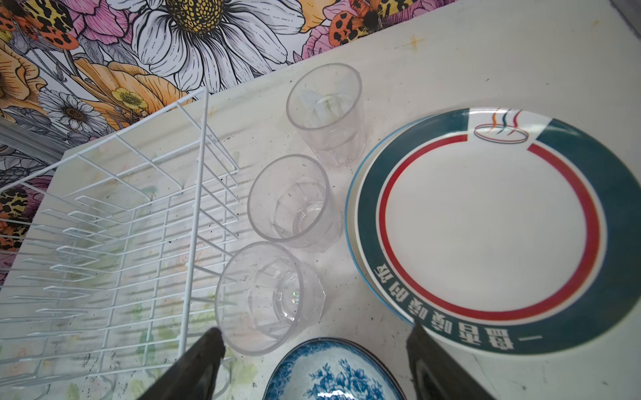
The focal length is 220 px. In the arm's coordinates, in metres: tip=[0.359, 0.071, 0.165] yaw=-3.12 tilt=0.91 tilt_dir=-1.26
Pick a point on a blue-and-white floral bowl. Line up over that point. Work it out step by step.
Blue-and-white floral bowl: pixel (328, 368)
Spot straight below the gripper: (365, 323)
Gap right in the picture ≈ -0.030 m
Gap up in the picture ≈ -0.032 m
Picture right, in the arm's axes = (cos(yaw), sin(yaw)) = (cos(-3.12), sin(-3.12)) = (-1.000, -0.022)
Picture up, in the arm's axes = (-sin(yaw), cos(yaw)) = (0.022, -1.000)
Move = gap right · picture right + gap up · picture up = -0.030 · (-1.000, -0.022) + (-0.032) · (0.022, -1.000) = (0.029, 0.033) m
New position = tip + move = (0.359, 0.071) + (0.029, 0.033) = (0.388, 0.104) m
Distance to move = √(0.029² + 0.033²) = 0.044 m
Lined up before the move (within 0.02 m)? 0.044 ≥ 0.02, so no
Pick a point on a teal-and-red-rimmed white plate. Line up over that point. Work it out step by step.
Teal-and-red-rimmed white plate: pixel (492, 210)
Spot straight below the gripper: (365, 323)
Gap right in the picture ≈ 0.126 m
Gap up in the picture ≈ 0.088 m
Picture right, in the arm's axes = (cos(yaw), sin(yaw)) = (cos(-3.12), sin(-3.12)) = (-1.000, -0.022)
Picture up, in the arm's axes = (-sin(yaw), cos(yaw)) = (0.022, -1.000)
Move = gap right · picture right + gap up · picture up = 0.126 · (-1.000, -0.022) + 0.088 · (0.022, -1.000) = (-0.124, -0.091) m
New position = tip + move = (0.359, 0.071) + (-0.124, -0.091) = (0.235, -0.020) m
Distance to move = √((-0.124)² + (-0.091)²) = 0.154 m
Lined up before the move (within 0.02 m)? 0.154 ≥ 0.02, so no
